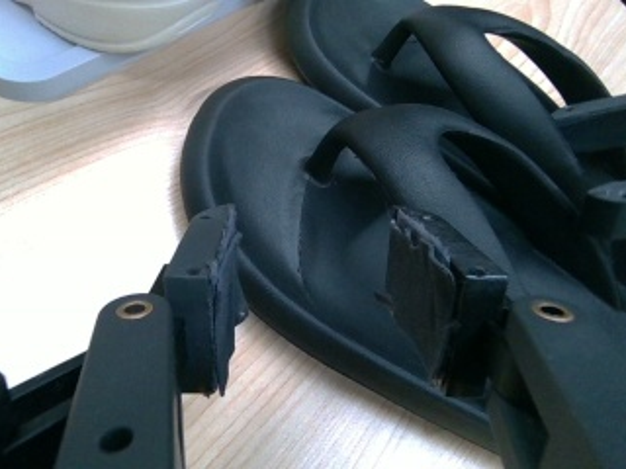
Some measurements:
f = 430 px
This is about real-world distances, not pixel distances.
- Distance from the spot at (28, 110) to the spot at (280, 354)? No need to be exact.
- 6 in
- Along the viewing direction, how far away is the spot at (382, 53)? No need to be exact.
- 9 in
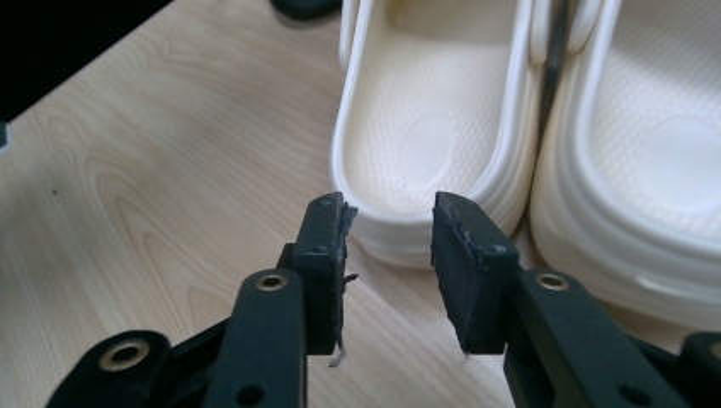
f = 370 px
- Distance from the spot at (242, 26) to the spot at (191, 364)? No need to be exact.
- 14 in
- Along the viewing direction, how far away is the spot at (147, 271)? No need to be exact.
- 9 in
